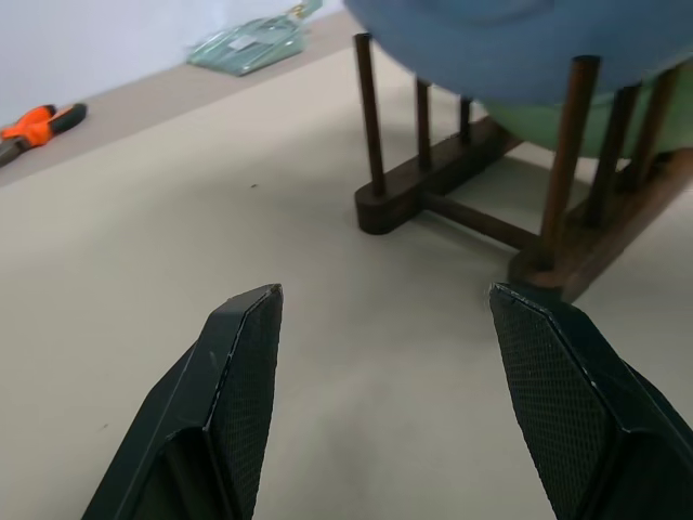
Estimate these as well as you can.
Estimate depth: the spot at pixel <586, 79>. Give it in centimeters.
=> 13.4 centimeters
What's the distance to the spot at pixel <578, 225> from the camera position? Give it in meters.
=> 0.194 meters
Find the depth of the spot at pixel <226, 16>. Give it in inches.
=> 24.6 inches
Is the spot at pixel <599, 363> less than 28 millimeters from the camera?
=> no
